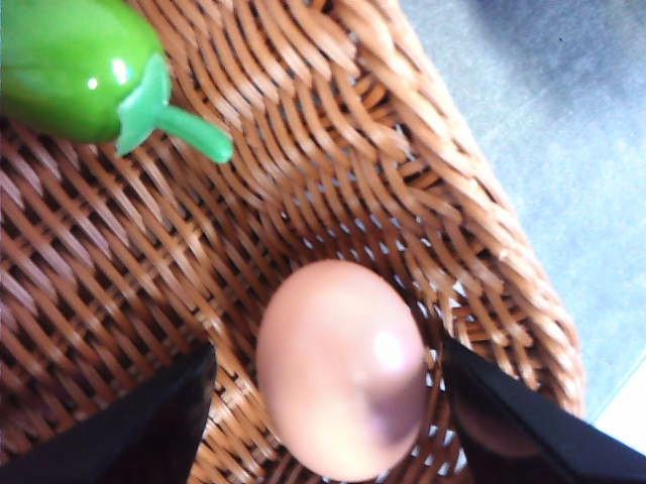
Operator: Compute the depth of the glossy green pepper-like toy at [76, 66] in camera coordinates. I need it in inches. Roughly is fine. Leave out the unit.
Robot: 3
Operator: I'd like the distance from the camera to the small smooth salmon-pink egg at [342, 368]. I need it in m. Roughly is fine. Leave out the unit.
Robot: 0.11
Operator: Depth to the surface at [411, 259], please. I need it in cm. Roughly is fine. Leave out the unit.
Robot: 12
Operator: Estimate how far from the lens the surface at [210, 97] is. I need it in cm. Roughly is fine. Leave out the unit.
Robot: 11
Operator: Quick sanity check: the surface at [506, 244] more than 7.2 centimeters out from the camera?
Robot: yes
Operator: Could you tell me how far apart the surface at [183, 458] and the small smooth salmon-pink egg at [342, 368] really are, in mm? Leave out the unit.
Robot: 40
